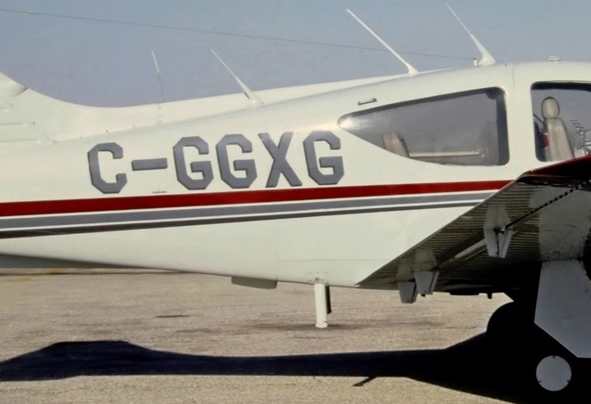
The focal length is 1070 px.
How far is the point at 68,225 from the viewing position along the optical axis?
7.93 metres

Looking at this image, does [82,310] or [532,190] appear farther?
[82,310]

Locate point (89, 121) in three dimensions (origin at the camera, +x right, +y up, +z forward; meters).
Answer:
(-1.56, 0.61, 8.32)

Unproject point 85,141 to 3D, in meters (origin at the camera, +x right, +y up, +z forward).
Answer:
(-1.53, 0.44, 8.06)

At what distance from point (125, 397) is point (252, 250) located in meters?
1.42

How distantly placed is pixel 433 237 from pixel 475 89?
125 centimetres

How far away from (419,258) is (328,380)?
1.59 metres

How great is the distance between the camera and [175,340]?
10.7m

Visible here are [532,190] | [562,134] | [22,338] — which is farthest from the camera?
[22,338]

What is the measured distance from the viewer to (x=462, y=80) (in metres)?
7.48

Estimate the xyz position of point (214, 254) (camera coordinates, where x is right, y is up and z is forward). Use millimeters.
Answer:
(-574, -381, 7832)

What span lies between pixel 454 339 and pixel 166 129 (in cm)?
374

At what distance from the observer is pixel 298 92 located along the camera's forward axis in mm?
8512

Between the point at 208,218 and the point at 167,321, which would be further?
the point at 167,321

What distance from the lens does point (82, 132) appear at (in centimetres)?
825

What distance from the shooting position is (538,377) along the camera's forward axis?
7039 mm

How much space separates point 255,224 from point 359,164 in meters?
0.87

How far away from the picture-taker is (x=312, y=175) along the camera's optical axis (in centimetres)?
766

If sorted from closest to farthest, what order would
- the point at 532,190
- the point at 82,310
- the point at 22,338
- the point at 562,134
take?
the point at 532,190 → the point at 562,134 → the point at 22,338 → the point at 82,310

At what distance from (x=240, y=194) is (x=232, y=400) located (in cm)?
147

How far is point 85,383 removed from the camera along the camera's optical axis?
8545 mm

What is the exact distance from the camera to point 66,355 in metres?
9.88

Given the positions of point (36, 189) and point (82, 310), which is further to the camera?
point (82, 310)
